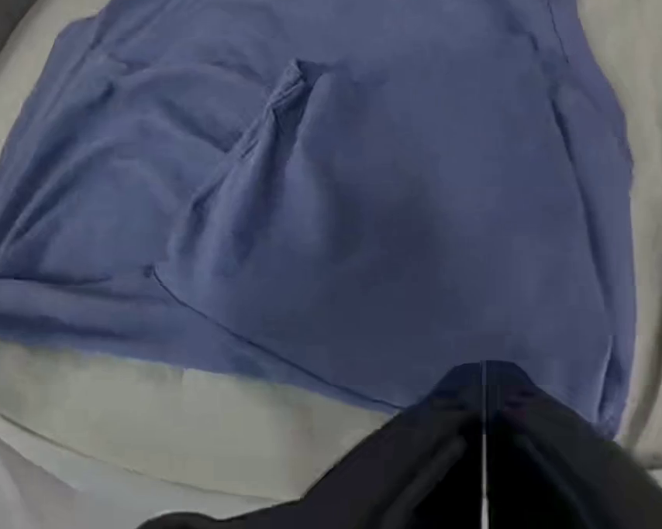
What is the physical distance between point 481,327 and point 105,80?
0.407 meters

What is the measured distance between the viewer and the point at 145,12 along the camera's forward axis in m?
0.429

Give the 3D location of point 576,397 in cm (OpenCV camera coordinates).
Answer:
(8.6, 5.3, 14.1)

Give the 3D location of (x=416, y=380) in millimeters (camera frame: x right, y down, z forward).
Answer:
(32, 47, 173)

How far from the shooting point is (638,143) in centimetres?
16.7

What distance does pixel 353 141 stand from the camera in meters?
0.221

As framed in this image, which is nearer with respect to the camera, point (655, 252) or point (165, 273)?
point (655, 252)

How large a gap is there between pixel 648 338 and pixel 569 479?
0.116 m

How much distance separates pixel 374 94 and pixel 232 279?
0.125 meters

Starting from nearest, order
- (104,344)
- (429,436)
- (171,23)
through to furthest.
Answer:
(429,436) < (104,344) < (171,23)

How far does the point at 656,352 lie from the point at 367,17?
0.275 metres

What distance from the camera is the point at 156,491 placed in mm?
213

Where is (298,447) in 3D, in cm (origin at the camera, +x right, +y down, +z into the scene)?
(-1.8, 8.1, 19.0)

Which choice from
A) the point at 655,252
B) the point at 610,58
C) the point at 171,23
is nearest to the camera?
the point at 655,252

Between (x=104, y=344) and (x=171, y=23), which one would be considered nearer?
(x=104, y=344)

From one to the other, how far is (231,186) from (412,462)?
0.186 metres

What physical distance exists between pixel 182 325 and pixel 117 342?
54mm

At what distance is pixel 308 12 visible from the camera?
30.8 cm

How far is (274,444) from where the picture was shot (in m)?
0.196

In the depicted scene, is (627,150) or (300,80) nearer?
(627,150)

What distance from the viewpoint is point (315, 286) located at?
20.3 cm

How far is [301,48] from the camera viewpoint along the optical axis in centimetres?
28.9

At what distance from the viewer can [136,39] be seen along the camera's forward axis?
0.403m
